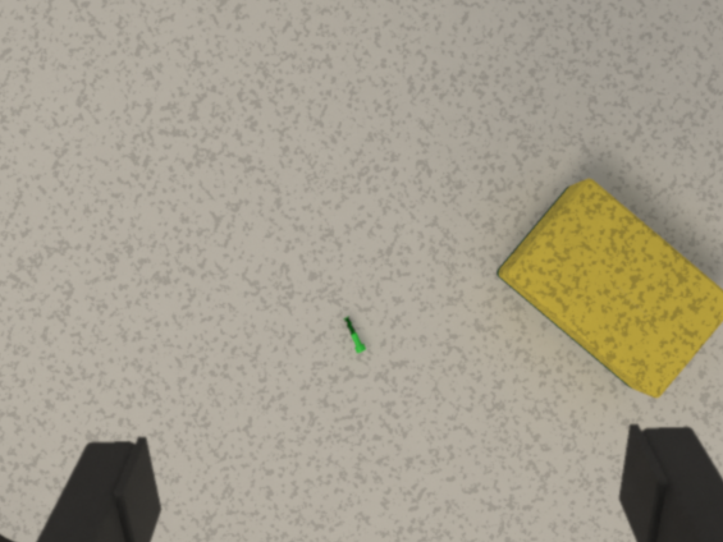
the bolt near (355, 336) z-depth:
42.9 cm
depth at the spot at (379, 361):
43.4 cm
depth reading for the spot at (715, 375):
43.7 cm
